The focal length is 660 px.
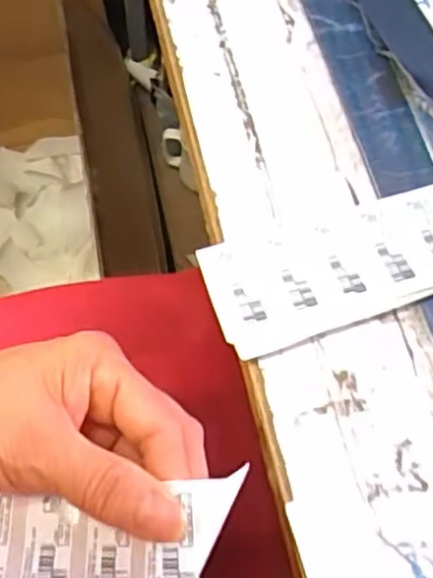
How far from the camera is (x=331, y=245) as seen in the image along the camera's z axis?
0.34 meters

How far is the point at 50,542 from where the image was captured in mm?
261

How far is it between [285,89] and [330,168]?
2.35 inches

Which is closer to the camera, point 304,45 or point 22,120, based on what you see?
point 304,45

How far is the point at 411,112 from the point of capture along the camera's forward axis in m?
0.38

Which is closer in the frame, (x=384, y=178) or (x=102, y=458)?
(x=102, y=458)

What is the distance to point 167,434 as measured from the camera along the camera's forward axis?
25.9 cm

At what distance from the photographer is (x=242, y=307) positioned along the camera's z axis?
0.33m

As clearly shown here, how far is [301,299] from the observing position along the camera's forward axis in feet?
1.07

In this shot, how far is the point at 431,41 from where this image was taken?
407mm

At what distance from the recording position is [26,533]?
263mm

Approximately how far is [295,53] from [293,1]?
44 mm

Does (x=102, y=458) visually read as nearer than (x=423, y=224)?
Yes

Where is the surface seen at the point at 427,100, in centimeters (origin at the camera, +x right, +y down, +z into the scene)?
(12.4, -11.1, 38.5)

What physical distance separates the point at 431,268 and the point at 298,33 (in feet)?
0.58

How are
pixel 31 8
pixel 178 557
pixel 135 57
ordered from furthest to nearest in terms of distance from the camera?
pixel 135 57 → pixel 31 8 → pixel 178 557

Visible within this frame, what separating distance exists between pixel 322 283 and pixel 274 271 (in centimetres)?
2.4

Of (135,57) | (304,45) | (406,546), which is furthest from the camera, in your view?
(135,57)

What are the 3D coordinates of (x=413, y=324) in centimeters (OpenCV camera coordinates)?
(9.8, 1.7, 33.7)

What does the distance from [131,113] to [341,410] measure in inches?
34.93

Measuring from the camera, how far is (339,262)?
33.4cm

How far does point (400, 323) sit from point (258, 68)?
0.17m

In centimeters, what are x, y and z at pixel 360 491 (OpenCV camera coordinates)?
(6.4, 8.9, 30.8)
